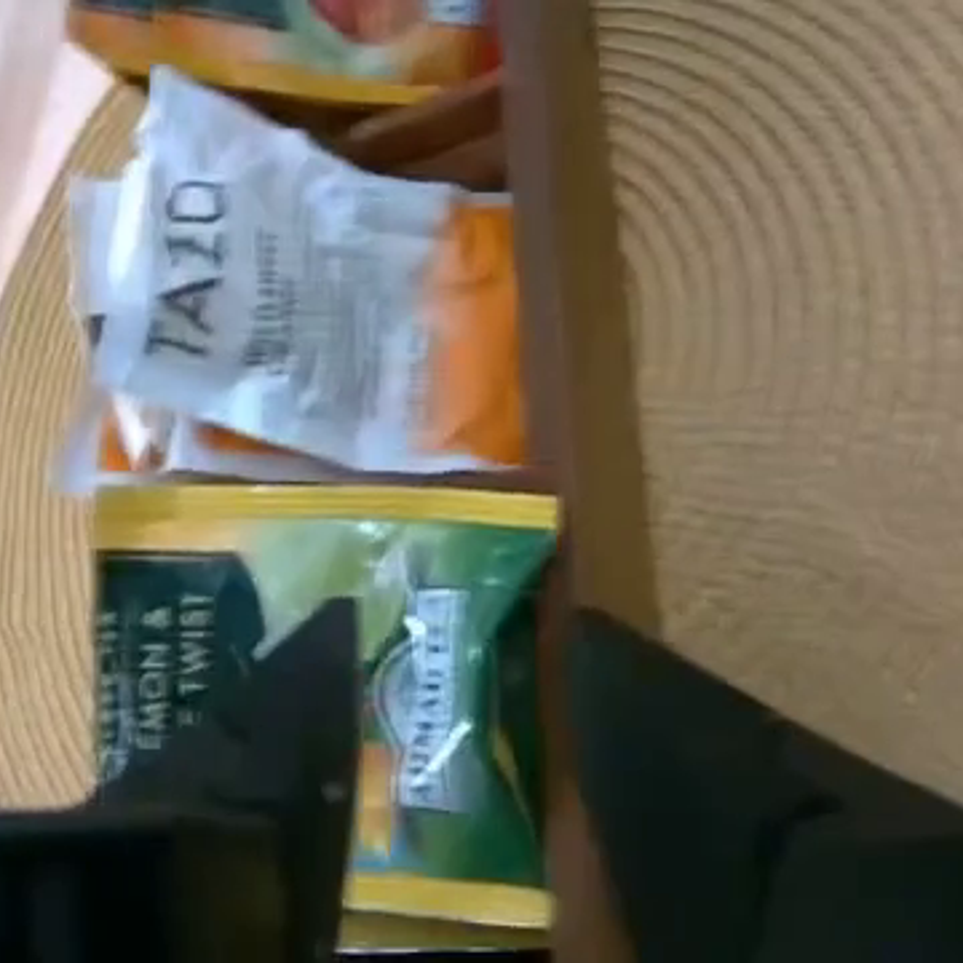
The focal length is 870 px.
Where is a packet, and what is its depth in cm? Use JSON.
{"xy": [311, 276], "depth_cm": 15.6}
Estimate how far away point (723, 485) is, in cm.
17.5
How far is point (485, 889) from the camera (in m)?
0.129
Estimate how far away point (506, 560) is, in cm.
13.6
